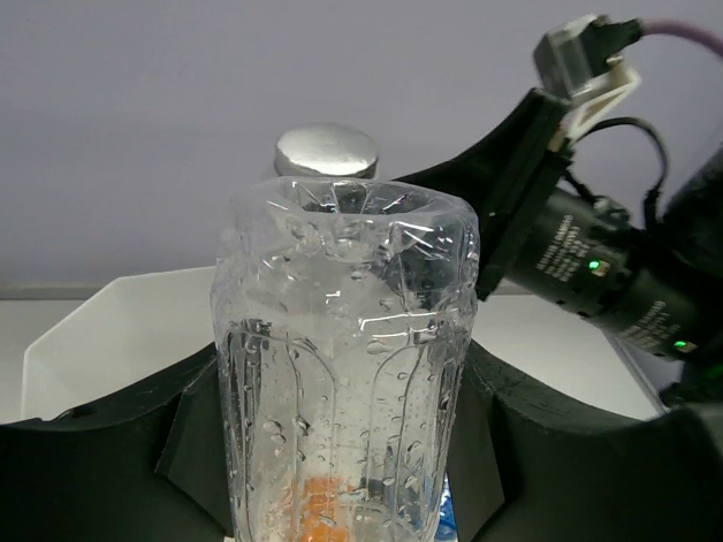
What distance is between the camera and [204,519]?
9.2 cm

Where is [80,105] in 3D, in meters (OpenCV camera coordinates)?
(-0.332, -0.195, 0.531)

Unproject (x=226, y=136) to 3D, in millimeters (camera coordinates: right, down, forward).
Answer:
(-179, -178, 598)

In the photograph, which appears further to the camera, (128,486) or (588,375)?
(588,375)

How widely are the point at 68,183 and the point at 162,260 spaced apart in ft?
0.57

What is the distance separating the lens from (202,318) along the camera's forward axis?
16.69 inches

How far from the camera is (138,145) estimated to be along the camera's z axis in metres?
0.58

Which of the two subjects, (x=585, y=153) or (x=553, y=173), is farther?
(x=585, y=153)

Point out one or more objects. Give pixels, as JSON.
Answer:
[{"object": "long clear bottle", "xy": [339, 375]}]

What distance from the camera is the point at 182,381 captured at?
0.09 metres

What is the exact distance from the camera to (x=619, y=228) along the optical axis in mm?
214

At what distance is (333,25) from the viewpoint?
53.3 cm

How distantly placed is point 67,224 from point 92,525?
2.307 ft

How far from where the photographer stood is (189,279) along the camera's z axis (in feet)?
1.36

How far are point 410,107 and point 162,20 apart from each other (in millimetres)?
317

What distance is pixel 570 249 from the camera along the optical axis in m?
0.21

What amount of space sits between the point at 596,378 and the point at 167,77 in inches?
32.97

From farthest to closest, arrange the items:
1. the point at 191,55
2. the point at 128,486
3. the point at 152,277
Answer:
1. the point at 191,55
2. the point at 152,277
3. the point at 128,486
